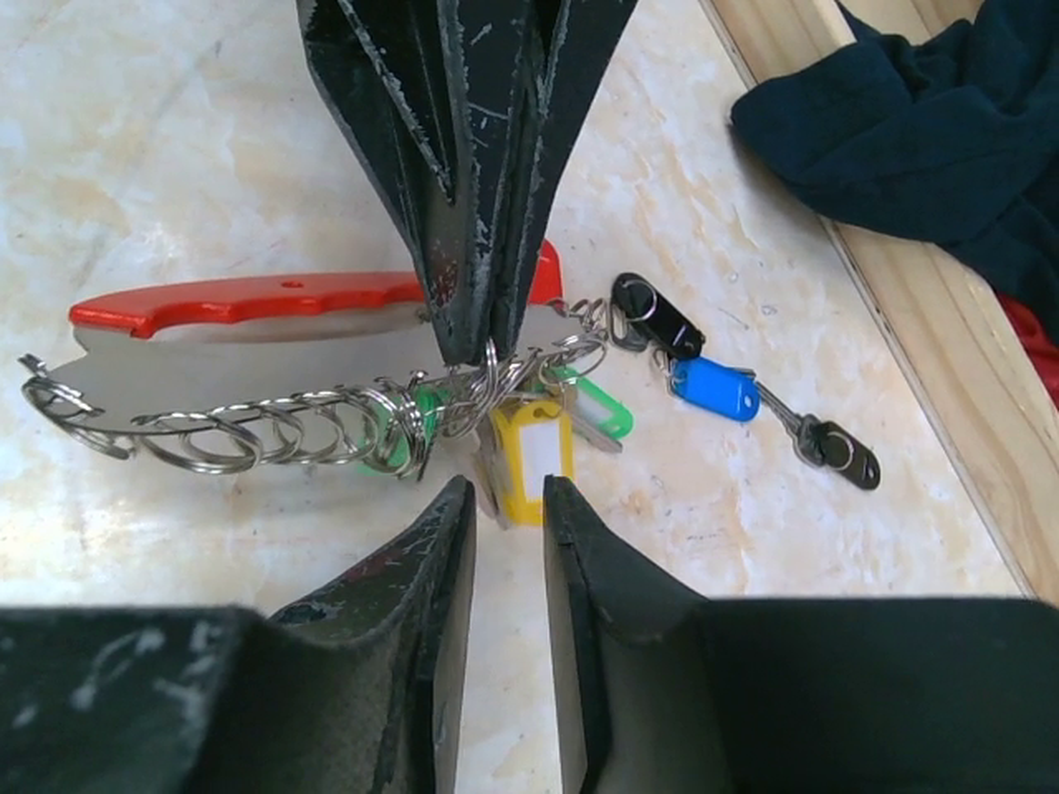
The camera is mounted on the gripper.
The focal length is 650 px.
### if the fingers only open to 0.05 metres, is the blue key at <713, 387> too wide for them?
A) No
B) Yes
A

### With the blue key at <713, 387> as the reference, is the yellow key at <530, 459> to its left or right in the image?
A) right
B) left
B

